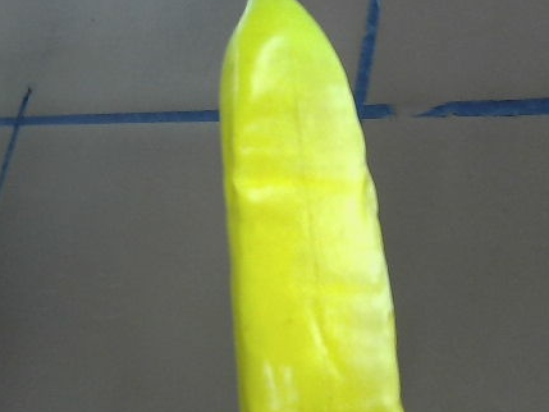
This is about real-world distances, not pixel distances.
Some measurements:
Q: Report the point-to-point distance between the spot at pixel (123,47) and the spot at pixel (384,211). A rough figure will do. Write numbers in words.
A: Thirty-two centimetres.
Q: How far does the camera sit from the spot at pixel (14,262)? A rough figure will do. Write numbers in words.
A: Fifty-six centimetres.
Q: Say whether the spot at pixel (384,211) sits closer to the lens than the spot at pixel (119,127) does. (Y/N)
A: Y.
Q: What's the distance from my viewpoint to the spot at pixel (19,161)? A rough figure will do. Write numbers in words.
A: Sixty centimetres.
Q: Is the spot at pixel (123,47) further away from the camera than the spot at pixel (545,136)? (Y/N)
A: Y.
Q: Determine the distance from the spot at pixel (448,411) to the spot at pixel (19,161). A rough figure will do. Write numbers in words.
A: Forty-eight centimetres.
